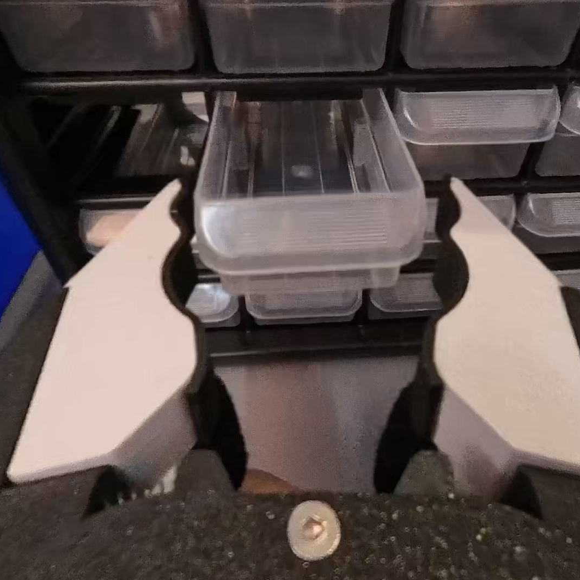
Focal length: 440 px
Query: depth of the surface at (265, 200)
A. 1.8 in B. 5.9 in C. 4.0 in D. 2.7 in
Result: C.
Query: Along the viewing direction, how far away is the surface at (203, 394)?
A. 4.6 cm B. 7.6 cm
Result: B.
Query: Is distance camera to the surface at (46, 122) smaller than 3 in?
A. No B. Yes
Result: A.
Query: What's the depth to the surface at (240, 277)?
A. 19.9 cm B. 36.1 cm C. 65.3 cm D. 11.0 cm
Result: D.
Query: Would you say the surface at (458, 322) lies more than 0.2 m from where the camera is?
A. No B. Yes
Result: A.
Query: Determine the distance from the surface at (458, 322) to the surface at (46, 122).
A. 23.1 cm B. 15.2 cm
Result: B.
